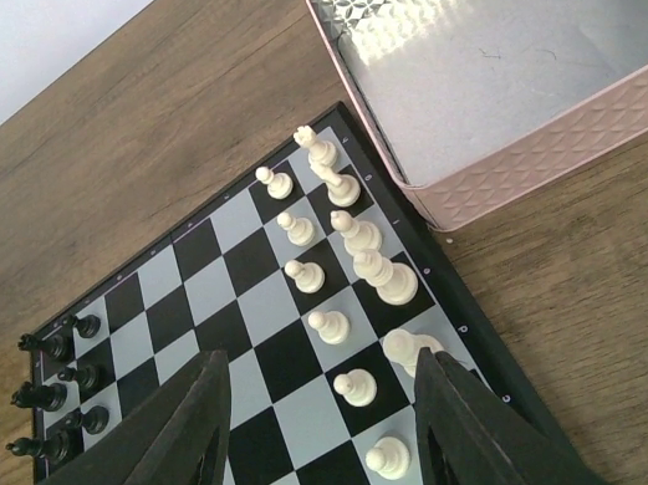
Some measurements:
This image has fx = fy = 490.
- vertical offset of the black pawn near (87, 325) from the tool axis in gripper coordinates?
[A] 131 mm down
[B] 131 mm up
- [A] 131 mm down
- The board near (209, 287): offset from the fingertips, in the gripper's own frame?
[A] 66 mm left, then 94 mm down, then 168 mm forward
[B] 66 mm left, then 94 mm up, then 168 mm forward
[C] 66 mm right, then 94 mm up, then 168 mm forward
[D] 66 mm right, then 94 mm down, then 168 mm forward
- [A] 66 mm left, then 94 mm down, then 168 mm forward
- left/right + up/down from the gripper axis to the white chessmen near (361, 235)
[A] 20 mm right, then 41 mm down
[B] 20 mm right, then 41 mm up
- [A] 20 mm right, then 41 mm down
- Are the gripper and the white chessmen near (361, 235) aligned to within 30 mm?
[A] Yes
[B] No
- [B] No
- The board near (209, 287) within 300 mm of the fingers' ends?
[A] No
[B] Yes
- [B] Yes
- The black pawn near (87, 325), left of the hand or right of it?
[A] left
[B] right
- [A] left
